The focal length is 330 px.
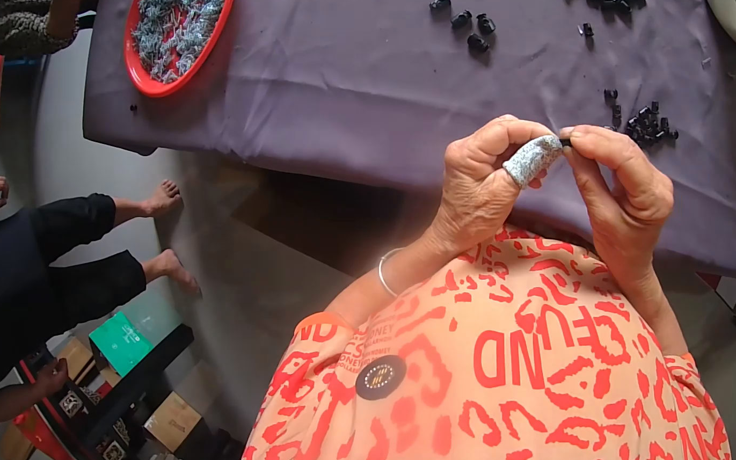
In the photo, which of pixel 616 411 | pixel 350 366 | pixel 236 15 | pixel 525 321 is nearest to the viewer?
pixel 616 411

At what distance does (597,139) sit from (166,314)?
2078 millimetres

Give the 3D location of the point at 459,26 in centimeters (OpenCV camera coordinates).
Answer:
(7.9, -19.5, 26.3)

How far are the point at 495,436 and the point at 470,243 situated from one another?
0.145m

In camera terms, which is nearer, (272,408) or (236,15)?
(272,408)

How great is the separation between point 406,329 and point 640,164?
0.188 meters

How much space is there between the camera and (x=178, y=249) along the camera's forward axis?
1.178 meters

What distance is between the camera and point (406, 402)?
0.561 feet

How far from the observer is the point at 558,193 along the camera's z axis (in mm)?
275

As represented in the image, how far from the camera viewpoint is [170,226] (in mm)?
1148

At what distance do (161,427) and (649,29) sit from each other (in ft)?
7.631

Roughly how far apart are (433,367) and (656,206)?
17.7 centimetres

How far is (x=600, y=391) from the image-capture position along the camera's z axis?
0.142 metres

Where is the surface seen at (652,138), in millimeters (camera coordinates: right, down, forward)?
(281, -98, 231)

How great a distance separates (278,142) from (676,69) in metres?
0.450

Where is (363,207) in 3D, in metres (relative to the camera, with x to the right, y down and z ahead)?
(-0.009, -0.040, 0.607)

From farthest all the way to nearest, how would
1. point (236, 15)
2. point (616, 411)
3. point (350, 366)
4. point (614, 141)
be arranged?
point (236, 15)
point (350, 366)
point (614, 141)
point (616, 411)

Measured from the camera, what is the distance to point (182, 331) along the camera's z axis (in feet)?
4.185

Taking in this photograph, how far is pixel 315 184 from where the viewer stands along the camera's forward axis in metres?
0.645

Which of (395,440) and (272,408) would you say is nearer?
(395,440)

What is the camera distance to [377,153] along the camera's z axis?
1.079 ft

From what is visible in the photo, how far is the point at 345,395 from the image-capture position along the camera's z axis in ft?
0.681
